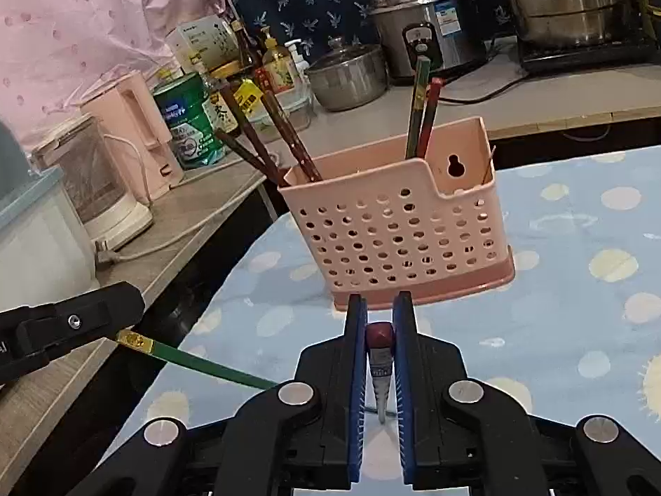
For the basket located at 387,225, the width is 179 mm.
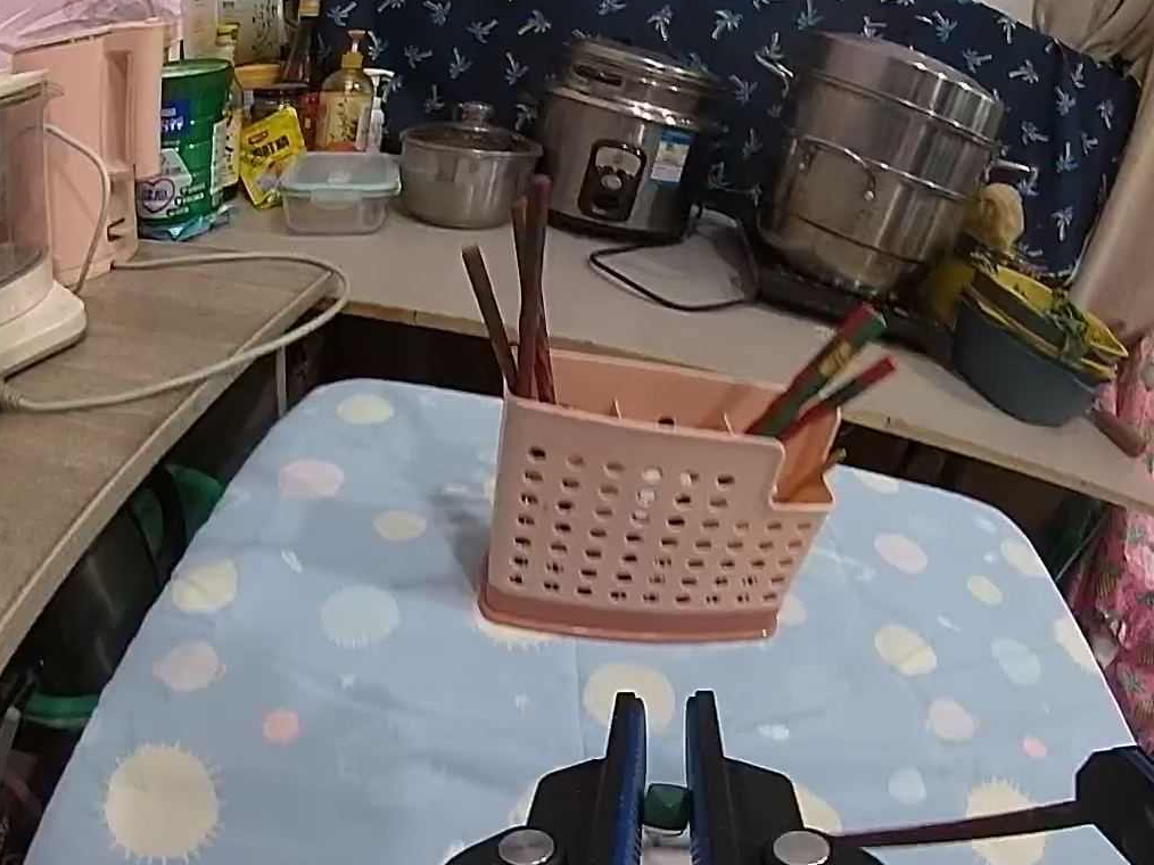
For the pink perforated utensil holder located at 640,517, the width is 180 mm.
